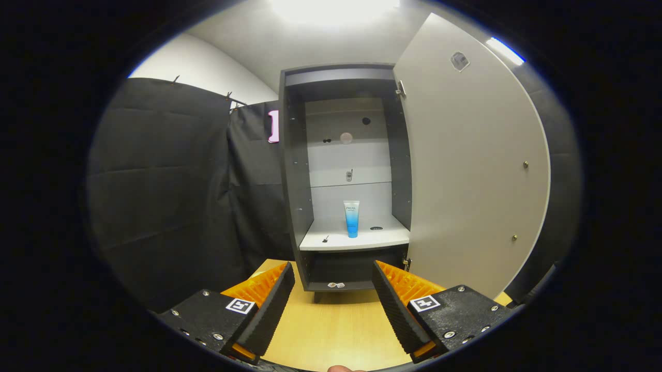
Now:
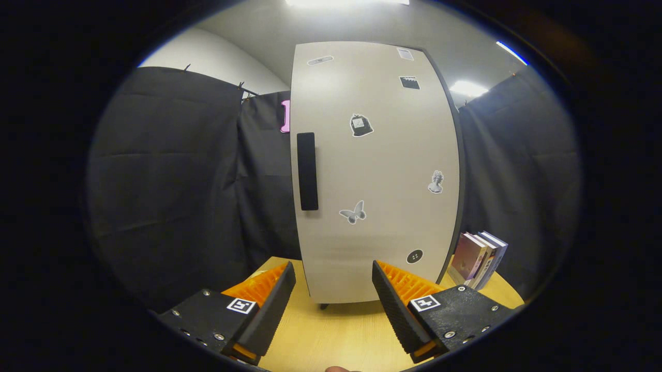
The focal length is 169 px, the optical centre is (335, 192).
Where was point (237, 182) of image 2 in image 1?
[230, 191]
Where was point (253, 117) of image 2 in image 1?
[242, 127]
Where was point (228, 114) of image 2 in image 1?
[218, 125]
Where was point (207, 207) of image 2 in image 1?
[203, 219]
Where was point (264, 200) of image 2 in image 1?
[257, 209]
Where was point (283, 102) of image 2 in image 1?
[270, 112]
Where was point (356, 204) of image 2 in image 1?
moved
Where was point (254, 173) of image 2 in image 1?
[246, 183]
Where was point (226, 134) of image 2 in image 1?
[217, 144]
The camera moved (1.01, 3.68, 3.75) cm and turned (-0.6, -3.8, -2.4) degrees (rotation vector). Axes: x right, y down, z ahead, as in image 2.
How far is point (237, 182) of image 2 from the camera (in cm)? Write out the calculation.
Same point in image 1: (230, 191)
Lens distortion: too large to triangulate
Depth: about 96.0 cm
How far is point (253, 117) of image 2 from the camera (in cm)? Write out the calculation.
Same point in image 1: (242, 127)
Lens distortion: too large to triangulate
Depth: about 106.0 cm
